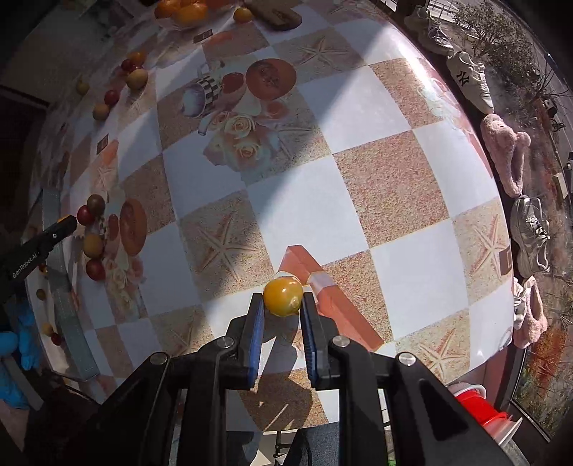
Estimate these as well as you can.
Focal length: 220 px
the point at 435,291 depth from viewpoint = 4.7 inches.
which farther the yellow tomato at 283,296 vs the point at 184,293 = The point at 184,293.
which nearer the point at 109,175 vs the point at 316,177 = The point at 316,177.
the point at 328,286 ↔ the yellow tomato at 283,296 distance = 1.7 inches.
